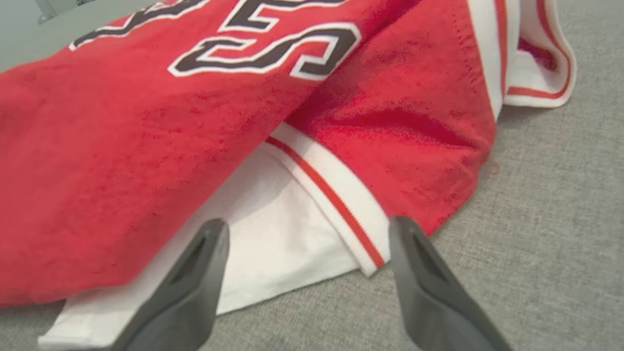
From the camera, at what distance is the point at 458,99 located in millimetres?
149

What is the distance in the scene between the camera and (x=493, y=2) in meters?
0.14

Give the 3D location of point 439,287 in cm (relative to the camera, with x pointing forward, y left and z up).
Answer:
(8.3, -2.6, -2.3)

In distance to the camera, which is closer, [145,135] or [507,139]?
[145,135]

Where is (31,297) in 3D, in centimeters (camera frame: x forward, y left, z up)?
(15.3, 11.3, -4.9)

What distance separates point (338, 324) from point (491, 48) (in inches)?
4.38

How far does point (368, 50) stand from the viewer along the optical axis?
15.2 centimetres

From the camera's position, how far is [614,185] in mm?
155

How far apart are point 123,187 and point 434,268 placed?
11.2 cm

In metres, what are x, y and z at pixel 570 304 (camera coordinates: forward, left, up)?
(0.127, -0.082, -0.041)

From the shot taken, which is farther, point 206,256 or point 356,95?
point 356,95

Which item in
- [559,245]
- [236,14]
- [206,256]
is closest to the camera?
[206,256]

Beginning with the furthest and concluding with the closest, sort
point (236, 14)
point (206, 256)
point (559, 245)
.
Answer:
point (236, 14) > point (559, 245) > point (206, 256)

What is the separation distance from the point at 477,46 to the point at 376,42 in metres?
0.04

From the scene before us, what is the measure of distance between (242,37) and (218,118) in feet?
0.12

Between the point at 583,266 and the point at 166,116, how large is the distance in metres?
0.15

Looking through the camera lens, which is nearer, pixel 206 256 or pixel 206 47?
pixel 206 256

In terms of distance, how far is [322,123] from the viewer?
0.16m

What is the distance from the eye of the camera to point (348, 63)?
0.509 ft

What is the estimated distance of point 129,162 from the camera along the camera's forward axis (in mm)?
145

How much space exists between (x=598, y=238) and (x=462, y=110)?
2.52 inches

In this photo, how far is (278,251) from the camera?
152mm

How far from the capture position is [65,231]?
0.14 metres
